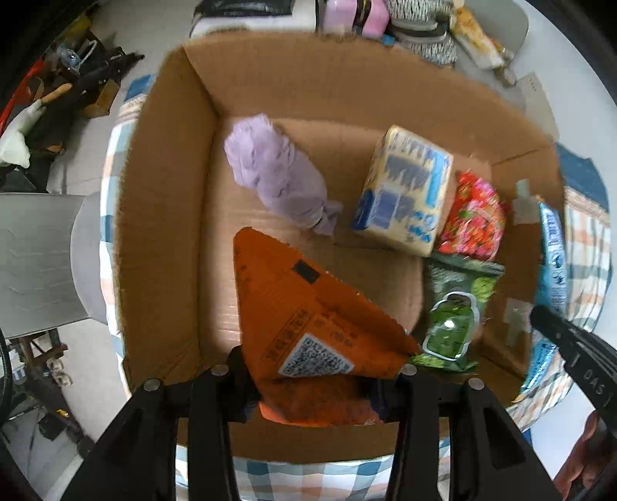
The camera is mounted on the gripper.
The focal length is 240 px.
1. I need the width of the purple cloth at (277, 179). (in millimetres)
Around 47 millimetres.
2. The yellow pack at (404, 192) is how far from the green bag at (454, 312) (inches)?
Around 4.2 inches.
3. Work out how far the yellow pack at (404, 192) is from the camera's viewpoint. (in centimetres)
Around 16.5 centimetres.
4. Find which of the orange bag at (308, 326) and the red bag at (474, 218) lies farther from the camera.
The red bag.
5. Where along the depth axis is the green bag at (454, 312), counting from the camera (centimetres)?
Around 16.7 centimetres.
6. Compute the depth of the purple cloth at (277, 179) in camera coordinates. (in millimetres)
Around 152 millimetres.
